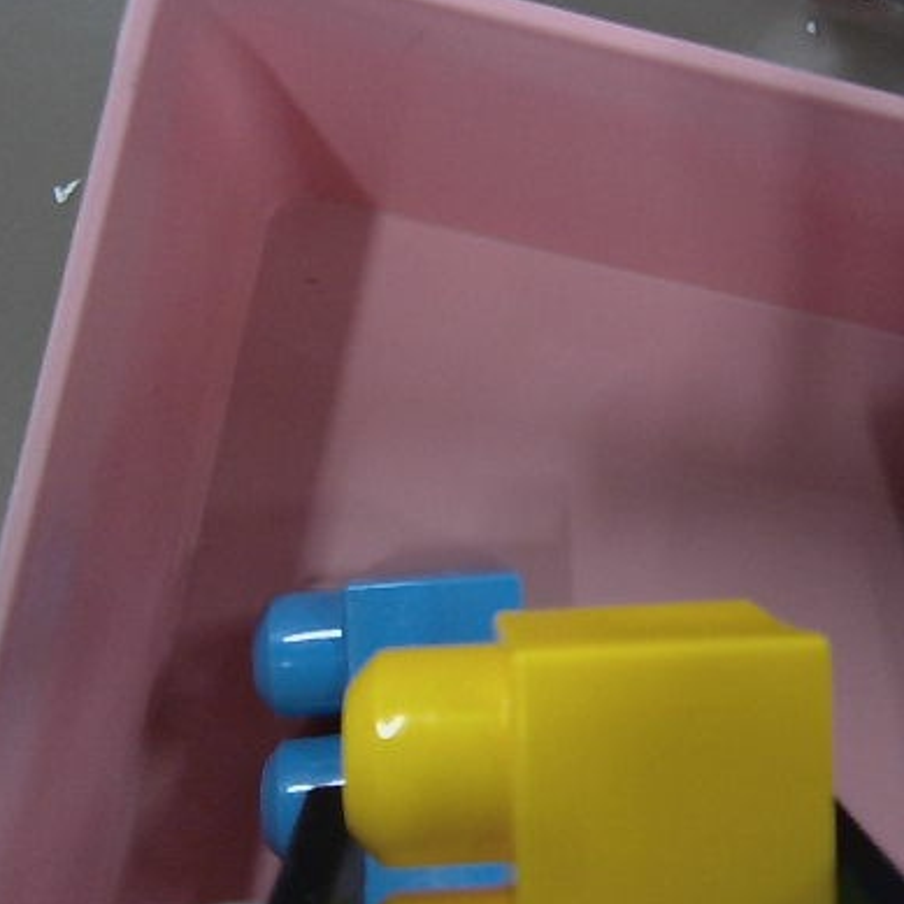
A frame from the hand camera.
From the current fingertip position, the yellow block @ (x=633, y=754) is reached by moving 0.004 m to the right, 0.020 m up and 0.021 m back.
